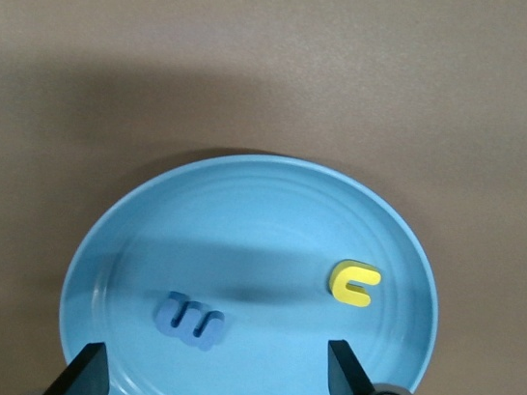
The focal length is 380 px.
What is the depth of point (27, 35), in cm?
16.9
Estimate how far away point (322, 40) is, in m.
0.172
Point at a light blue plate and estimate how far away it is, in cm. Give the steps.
Location: (246, 235)
Edge pixels: (62, 297), (436, 297)
Apparent size = 436 - 62 = 374 px
Physical size ≈ 18.7 cm
Distance from the camera = focal length × physical size / apparent size = 380 × 18.7 / 374 = 19.0 cm
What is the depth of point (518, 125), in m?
0.186
